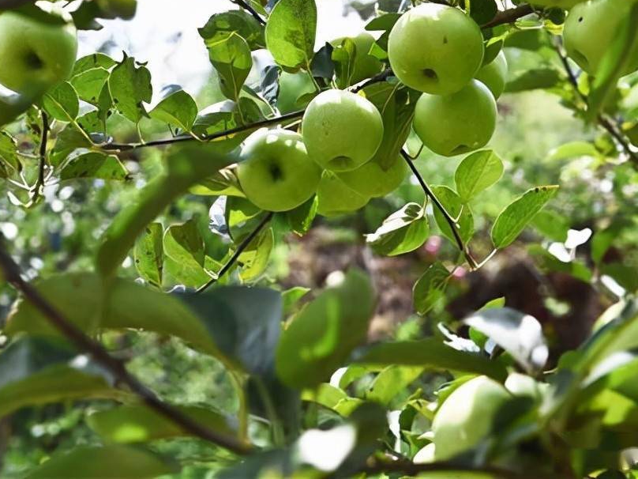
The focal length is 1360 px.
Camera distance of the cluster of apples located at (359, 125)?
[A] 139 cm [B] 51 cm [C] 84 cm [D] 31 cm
[C]

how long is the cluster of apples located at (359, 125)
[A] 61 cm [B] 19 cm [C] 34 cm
[B]

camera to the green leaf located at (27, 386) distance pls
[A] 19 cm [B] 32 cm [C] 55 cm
[C]

